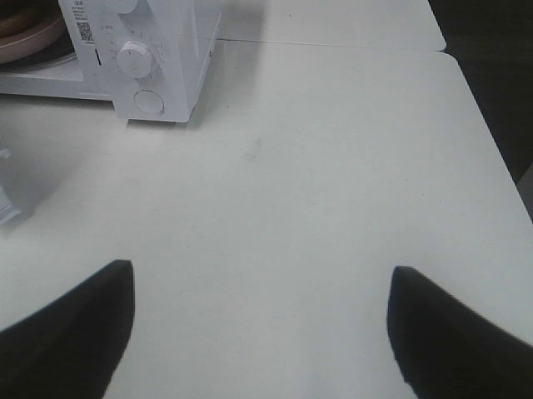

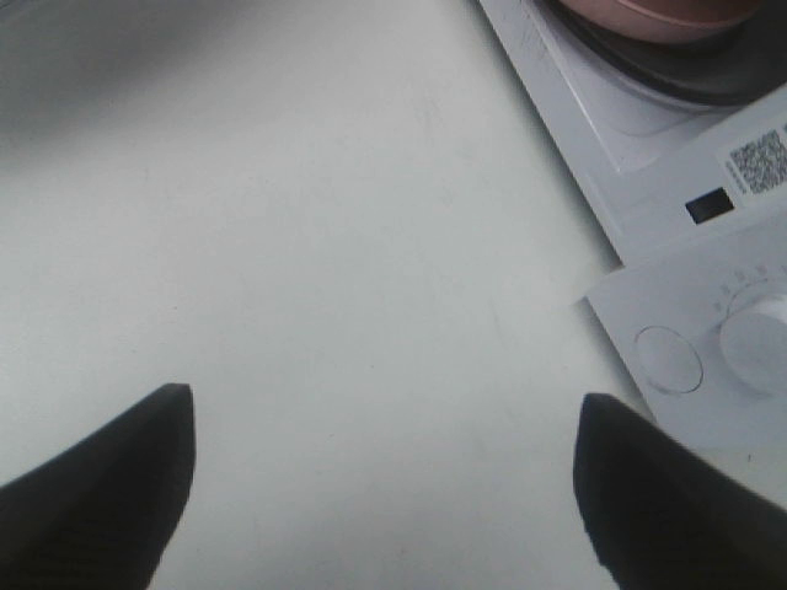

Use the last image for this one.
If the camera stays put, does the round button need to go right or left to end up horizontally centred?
left
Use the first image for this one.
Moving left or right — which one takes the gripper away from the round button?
right
